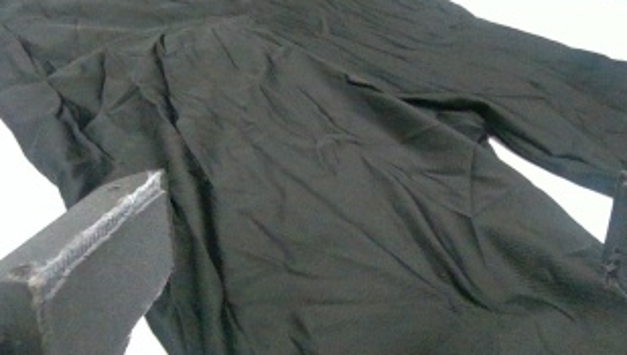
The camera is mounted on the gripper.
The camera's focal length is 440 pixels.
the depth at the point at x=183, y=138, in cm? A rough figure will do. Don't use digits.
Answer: Twenty-two centimetres
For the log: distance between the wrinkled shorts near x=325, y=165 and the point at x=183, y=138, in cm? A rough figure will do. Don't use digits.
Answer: Seven centimetres
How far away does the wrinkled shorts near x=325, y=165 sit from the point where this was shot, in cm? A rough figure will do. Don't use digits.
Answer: Twenty-three centimetres
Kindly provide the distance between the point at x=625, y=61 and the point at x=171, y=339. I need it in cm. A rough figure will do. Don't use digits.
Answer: Thirty-nine centimetres
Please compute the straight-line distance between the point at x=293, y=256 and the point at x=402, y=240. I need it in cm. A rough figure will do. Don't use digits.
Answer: Five centimetres
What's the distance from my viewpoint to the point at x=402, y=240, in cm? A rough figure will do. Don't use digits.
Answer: Twenty centimetres
